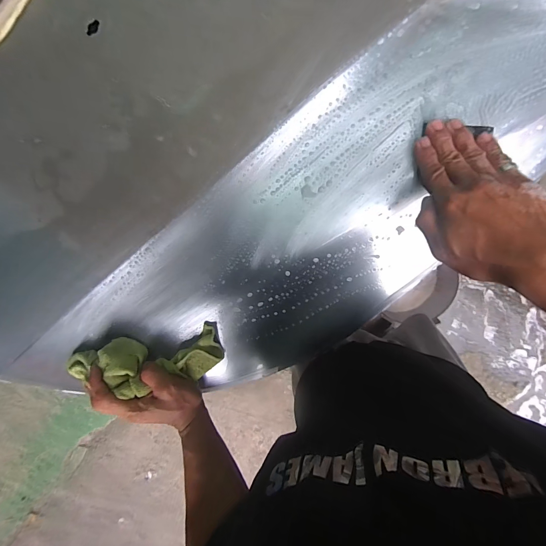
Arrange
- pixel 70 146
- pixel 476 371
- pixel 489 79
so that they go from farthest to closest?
pixel 476 371
pixel 70 146
pixel 489 79

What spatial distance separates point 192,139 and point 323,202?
0.170m

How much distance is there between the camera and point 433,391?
497 mm

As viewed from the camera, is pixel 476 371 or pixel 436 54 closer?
pixel 436 54

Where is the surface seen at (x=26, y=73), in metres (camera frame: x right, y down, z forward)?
(-0.282, -0.228, 0.360)

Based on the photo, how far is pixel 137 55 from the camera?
35.9 cm

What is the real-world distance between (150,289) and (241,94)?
0.857ft

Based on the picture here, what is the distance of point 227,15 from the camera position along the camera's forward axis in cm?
35.0

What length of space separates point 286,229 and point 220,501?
1.236 feet

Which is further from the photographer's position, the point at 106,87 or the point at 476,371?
the point at 476,371

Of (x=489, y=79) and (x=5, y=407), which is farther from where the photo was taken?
(x=5, y=407)

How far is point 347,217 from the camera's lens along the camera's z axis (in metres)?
0.361

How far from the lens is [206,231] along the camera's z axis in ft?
1.264

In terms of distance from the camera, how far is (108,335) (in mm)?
426

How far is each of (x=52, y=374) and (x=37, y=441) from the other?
4.611ft

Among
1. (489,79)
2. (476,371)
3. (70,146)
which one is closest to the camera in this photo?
(489,79)

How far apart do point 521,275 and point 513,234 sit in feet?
0.113

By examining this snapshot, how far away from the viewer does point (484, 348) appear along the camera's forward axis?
1359 millimetres

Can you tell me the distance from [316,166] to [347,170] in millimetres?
35

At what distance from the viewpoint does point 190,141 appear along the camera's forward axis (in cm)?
37.0

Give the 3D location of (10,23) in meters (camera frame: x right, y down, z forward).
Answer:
(-0.294, -0.279, 0.353)

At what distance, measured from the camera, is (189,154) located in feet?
1.217

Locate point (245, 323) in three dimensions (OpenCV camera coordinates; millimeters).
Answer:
(-36, 67, 414)
